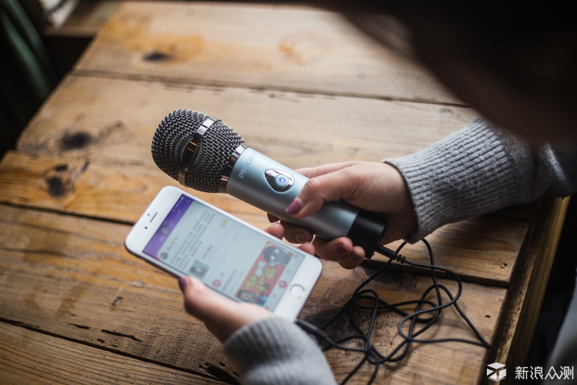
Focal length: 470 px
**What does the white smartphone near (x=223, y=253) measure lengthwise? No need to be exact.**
about 0.14 m

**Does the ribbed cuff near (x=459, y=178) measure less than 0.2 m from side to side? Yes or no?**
yes

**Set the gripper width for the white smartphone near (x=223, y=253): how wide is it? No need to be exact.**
about 0.05 m

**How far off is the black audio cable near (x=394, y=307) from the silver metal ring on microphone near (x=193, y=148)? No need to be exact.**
about 0.19 m

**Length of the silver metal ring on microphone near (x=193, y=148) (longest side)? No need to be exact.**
about 0.05 m

